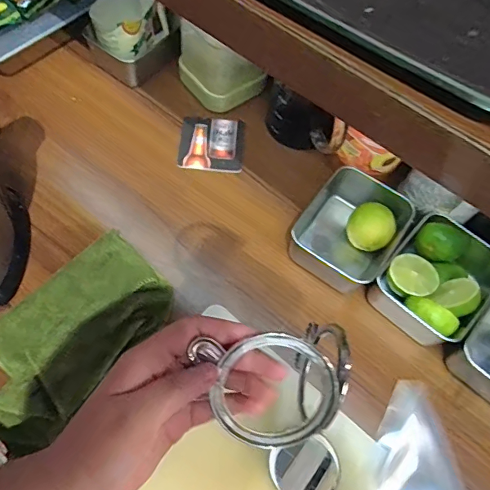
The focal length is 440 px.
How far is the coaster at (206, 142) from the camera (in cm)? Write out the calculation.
Endpoints: (179, 145), (244, 145)
Actual span ~ 9.2 cm
Apparent span = 244 - 179 = 65 px
Distance = focal length * actual span / apparent span = 440 * 9.2 / 65 = 62.3 cm
